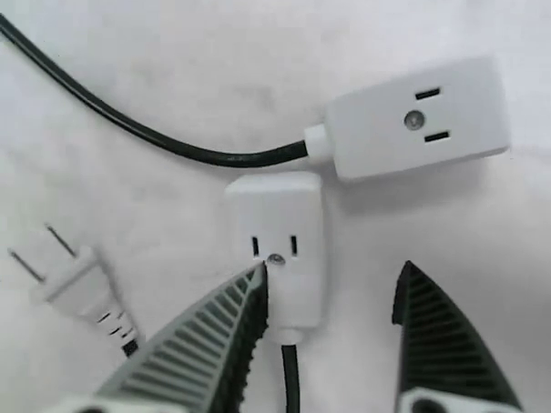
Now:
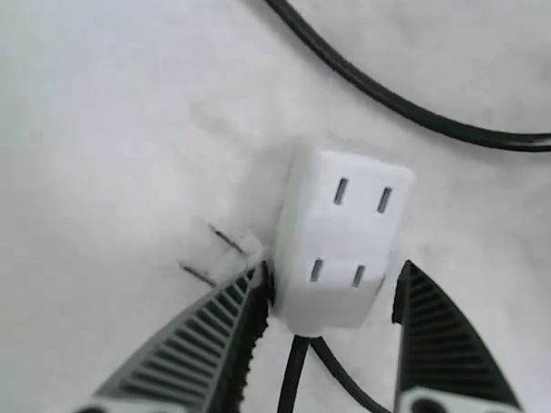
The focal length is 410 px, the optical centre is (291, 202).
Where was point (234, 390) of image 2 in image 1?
on the gripper
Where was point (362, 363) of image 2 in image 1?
hidden
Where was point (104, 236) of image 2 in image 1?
out of view
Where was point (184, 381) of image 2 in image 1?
on the gripper
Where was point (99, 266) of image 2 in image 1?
out of view
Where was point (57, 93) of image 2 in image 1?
out of view
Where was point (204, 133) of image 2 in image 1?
[42, 175]
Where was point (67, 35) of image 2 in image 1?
out of view
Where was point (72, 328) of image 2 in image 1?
out of view
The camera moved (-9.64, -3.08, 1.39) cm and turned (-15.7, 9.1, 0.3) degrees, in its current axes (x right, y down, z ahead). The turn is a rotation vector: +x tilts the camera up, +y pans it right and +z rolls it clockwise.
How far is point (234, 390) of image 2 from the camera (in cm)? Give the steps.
Match in image 1: it moves with the camera, so can't triangulate
Depth by eye: about 8.8 cm
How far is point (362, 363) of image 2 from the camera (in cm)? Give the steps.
Match in image 1: hidden, so can't triangulate
Depth by eye: about 16.2 cm
